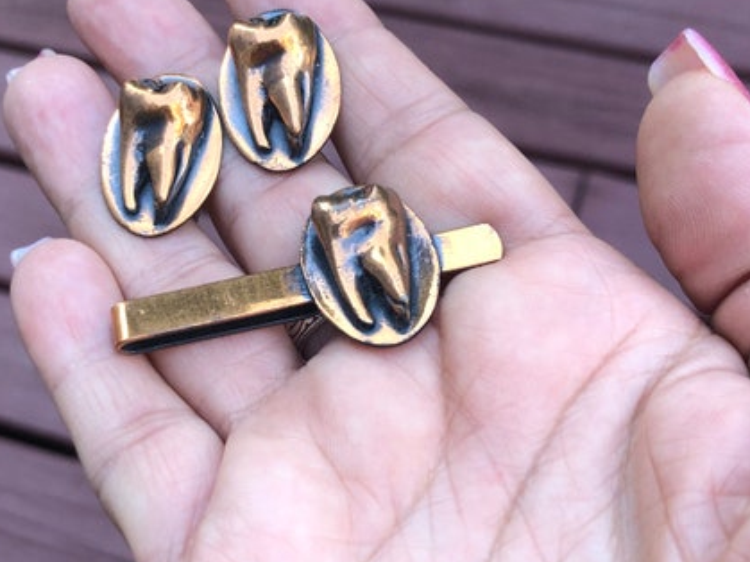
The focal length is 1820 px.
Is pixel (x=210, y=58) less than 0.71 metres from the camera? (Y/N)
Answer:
Y
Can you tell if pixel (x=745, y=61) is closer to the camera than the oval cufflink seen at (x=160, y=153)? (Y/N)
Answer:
N
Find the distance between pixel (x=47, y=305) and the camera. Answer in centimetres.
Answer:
Approximately 25.0 centimetres
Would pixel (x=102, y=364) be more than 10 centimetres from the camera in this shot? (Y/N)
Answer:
Y
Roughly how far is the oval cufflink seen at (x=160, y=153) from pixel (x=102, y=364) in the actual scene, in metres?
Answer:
Approximately 0.037 metres
